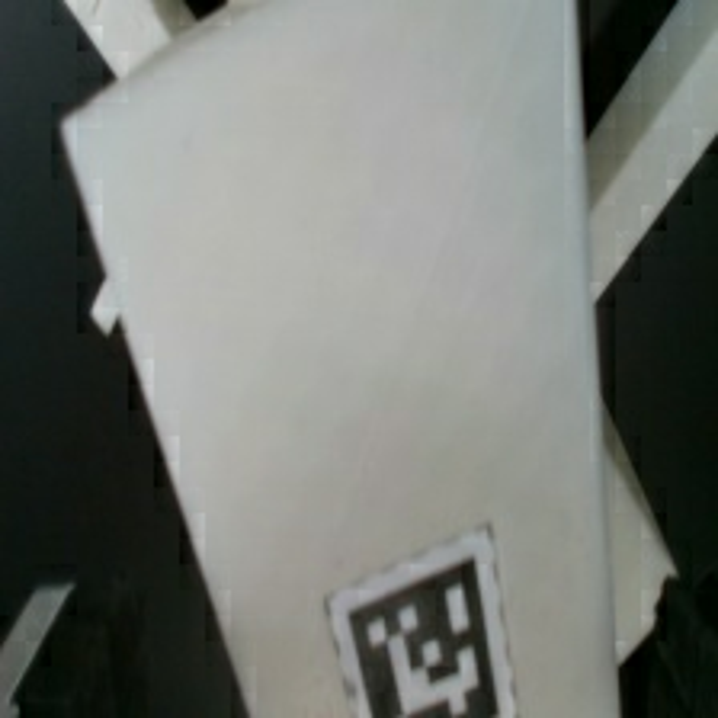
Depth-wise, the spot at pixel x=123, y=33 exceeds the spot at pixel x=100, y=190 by 12.9 cm.
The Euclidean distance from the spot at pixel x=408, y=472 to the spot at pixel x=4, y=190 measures 23.7 cm.
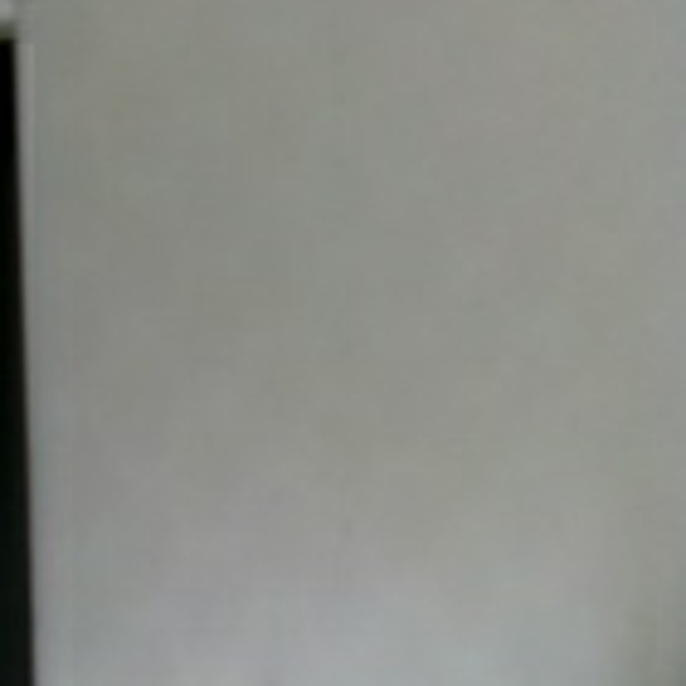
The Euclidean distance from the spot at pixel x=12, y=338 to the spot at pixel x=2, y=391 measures 0.9 cm.
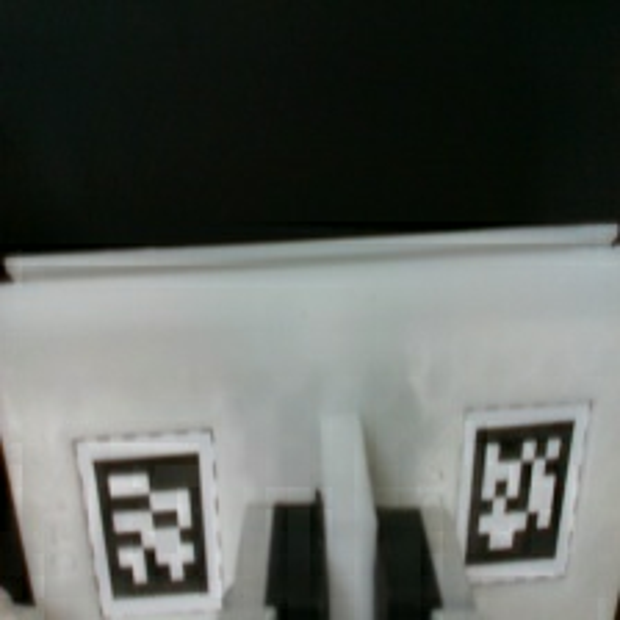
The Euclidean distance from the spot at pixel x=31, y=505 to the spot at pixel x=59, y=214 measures 4.4 cm.
